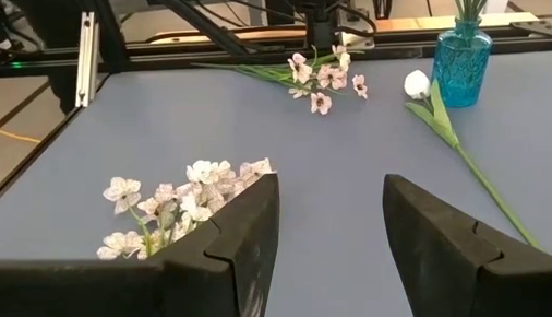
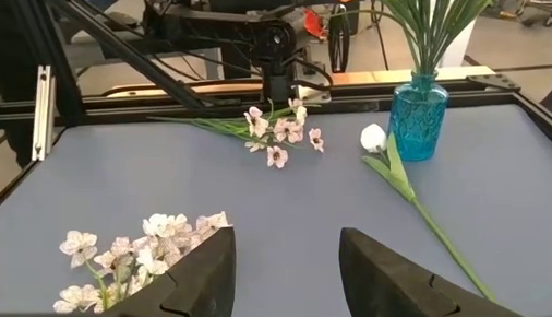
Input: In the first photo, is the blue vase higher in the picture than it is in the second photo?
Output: Yes.
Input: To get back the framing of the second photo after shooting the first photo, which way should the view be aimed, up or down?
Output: Up.
